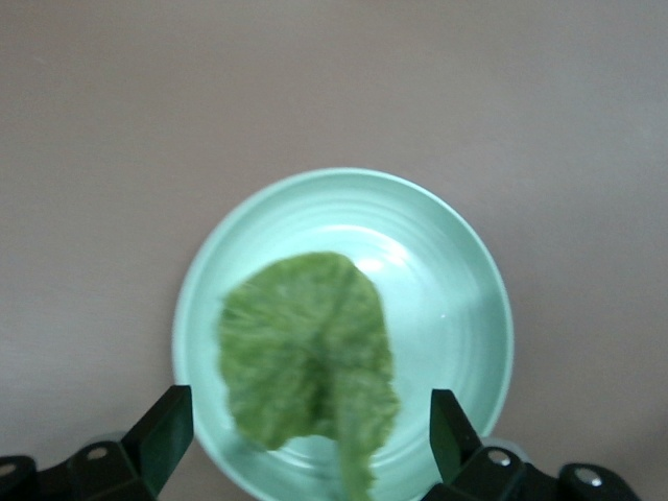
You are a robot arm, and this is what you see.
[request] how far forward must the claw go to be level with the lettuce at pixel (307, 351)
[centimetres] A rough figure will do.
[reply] 7
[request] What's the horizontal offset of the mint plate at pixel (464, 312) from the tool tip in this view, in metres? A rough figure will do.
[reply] 0.10 right
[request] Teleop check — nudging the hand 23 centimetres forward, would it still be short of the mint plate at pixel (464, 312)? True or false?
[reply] false
